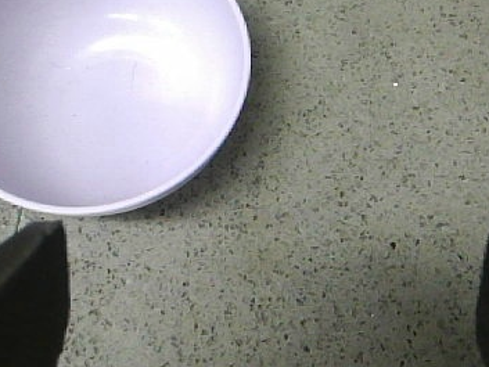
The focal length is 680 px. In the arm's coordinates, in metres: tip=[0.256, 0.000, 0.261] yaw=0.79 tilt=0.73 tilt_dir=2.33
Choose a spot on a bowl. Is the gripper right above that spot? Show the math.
Bowl: pixel (92, 63)
Spot straight below the gripper: (256, 327)
Gap right in the picture ~ -0.084 m
Gap up in the picture ~ 0.123 m
Picture right, in the arm's axes = (cos(yaw), sin(yaw)) = (cos(0.79), sin(0.79)) = (0.704, 0.710)
Picture up, in the arm's axes = (-sin(yaw), cos(yaw)) = (-0.710, 0.704)
Move = gap right * picture right + gap up * picture up = -0.084 * (0.704, 0.710) + 0.123 * (-0.710, 0.704) = (-0.146, 0.027) m
Goal = tip + move = (0.256, 0.000) + (-0.146, 0.027) = (0.110, 0.027) m
Distance to move = sqrt((-0.146)**2 + 0.027**2) = 0.148 m
Lined up (within 0.02 m)? 0.148 >= 0.02, so no
